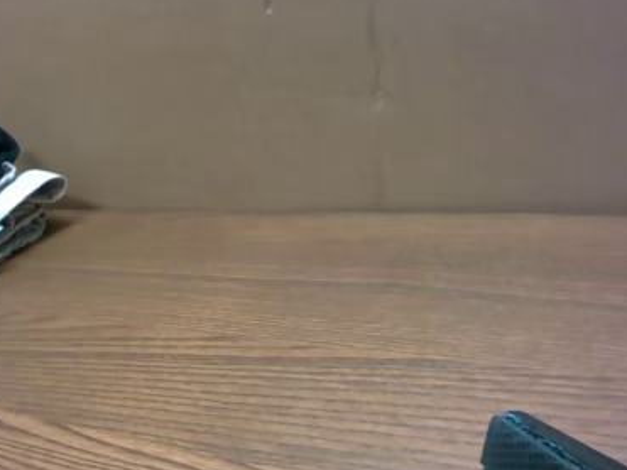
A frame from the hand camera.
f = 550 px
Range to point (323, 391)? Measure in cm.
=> 38.4 cm
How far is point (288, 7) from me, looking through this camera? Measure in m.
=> 0.555 m
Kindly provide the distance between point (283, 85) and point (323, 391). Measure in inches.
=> 13.7 in
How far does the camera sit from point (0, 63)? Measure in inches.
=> 26.2 in
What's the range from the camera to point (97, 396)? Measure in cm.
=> 39.0 cm
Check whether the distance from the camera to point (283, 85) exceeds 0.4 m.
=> yes
